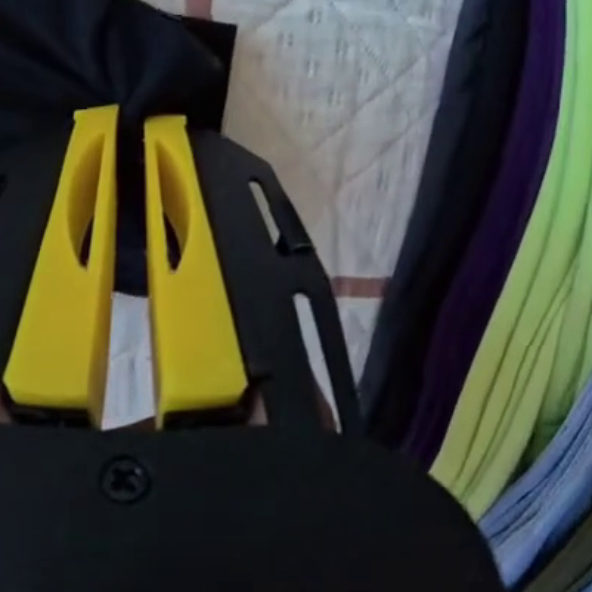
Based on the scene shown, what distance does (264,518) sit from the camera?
0.05m

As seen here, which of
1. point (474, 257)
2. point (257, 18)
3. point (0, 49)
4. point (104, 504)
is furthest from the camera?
point (474, 257)

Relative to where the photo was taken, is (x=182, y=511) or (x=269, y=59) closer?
(x=182, y=511)

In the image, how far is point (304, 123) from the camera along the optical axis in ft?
0.60

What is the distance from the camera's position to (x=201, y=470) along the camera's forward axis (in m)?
0.06

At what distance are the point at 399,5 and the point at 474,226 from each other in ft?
0.37

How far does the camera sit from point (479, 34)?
6.92 inches

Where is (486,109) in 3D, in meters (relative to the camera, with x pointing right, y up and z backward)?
(0.098, 0.079, -0.184)

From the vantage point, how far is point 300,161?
0.19 meters

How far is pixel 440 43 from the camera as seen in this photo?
18.6 cm

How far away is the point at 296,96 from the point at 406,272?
111mm

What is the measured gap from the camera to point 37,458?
47 mm

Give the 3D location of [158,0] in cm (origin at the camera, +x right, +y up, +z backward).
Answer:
(-5.2, 12.5, -13.8)

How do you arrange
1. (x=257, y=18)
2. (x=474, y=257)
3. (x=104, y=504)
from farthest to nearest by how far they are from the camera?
(x=474, y=257)
(x=257, y=18)
(x=104, y=504)

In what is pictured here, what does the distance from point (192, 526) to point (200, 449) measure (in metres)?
0.01

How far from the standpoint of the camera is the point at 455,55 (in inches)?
7.36

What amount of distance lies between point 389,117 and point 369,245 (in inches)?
2.65

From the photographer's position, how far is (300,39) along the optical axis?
16.5 centimetres

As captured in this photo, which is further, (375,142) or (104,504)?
(375,142)

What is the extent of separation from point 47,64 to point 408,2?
0.17m

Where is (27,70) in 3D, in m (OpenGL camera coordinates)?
(-0.107, 0.090, -0.124)

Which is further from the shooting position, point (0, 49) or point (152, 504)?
point (0, 49)
